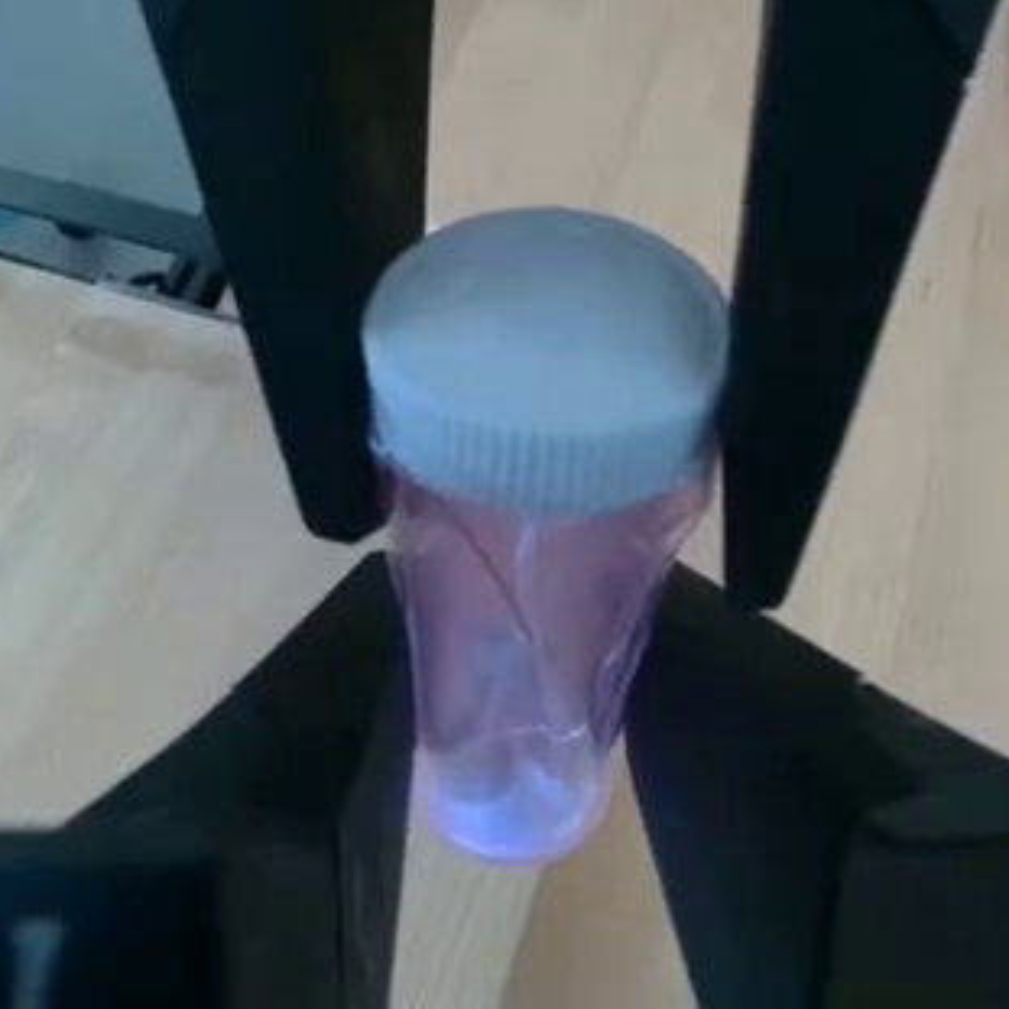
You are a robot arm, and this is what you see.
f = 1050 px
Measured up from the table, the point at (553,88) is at 0.0cm.
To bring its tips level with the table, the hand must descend 25.1cm.
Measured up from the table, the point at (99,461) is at 14.5cm.
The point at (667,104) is 0.0cm above the table.
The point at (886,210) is 30.4cm above the table.
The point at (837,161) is 30.6cm above the table.
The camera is 35.7cm above the table.
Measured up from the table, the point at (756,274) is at 30.0cm.
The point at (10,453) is 14.5cm above the table.
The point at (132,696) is 14.5cm above the table.
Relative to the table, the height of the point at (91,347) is 14.5cm.
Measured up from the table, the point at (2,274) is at 14.5cm.
